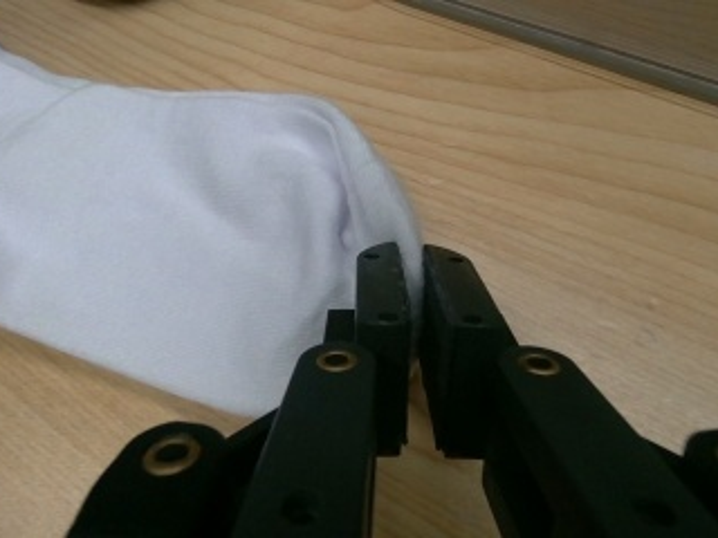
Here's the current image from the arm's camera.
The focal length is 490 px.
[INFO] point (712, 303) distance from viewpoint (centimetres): 12
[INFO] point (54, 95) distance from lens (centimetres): 17
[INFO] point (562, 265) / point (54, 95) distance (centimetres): 17
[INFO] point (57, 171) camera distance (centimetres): 15
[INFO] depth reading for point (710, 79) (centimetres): 15
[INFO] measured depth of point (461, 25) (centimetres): 17
